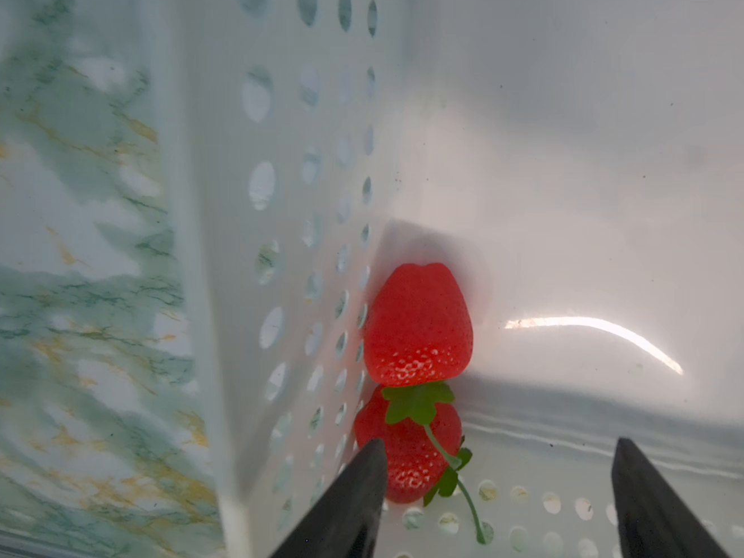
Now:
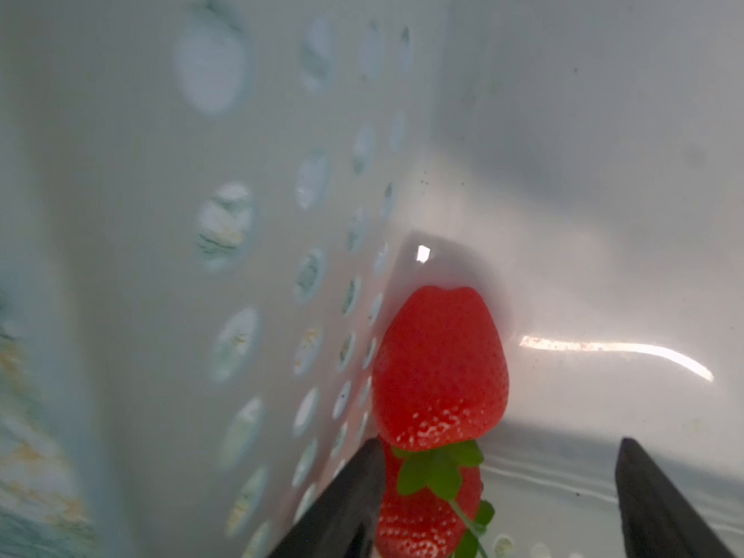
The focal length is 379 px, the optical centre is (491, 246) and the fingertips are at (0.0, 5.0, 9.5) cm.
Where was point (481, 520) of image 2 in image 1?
[459, 456]
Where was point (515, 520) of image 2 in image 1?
[498, 469]
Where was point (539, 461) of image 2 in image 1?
[514, 415]
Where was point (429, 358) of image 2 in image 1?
[405, 313]
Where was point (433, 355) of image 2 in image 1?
[408, 311]
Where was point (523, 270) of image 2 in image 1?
[482, 247]
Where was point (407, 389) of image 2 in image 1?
[388, 336]
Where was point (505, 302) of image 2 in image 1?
[470, 275]
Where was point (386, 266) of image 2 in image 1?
[372, 248]
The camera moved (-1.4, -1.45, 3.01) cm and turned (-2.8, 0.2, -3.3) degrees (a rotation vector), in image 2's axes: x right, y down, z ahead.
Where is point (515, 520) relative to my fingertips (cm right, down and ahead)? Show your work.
Match in image 1: (498, 469)
Lens distortion: small
Without the rotation = (498, 469) rotated by (2.8, -0.2, 3.3) degrees = (485, 445)
Parallax in y = 445 - 520 = -75 px
Pixels from centre = 445 - 246 = 199 px
Depth = (focal length · move down - pixels from centre · move ahead) / parallax = (379 · (-1.45) - 199 · 3.01) / (-75) = (-549.55 - 598.99) / (-75) = -1148.54 / (-75) = 15.3 cm
Right of the camera ≈ 1.0 cm
Down from the camera ≈ 10.4 cm
Offset = (right, down, depth) - fingertips = (1.0, 10.4, 15.3) - (0.0, 5.0, 9.5) = (1.0, 5.4, 5.8) cm
Between the fingers? no
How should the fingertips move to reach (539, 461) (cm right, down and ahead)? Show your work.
Match in image 1: (514, 415)
Lens distortion: small
Without the rotation = (514, 415) rotated by (2.8, -0.2, 3.3) degrees = (503, 394)
Parallax in y = 394 - 461 = -67 px
Pixels from centre = 394 - 246 = 148 px
Depth = (focal length · move down - pixels from centre · move ahead) / parallax = (379 · (-1.45) - 148 · 3.01) / (-67) = (-549.55 - 445.48) / (-67) = -995.03 / (-67) = 14.9 cm
Right of the camera ≈ 1.9 cm
Down from the camera ≈ 7.9 cm
Offset = (right, down, depth) - fingertips = (1.9, 7.9, 14.9) - (0.0, 5.0, 9.5) = (1.9, 2.9, 5.4) cm
Between the fingers? no
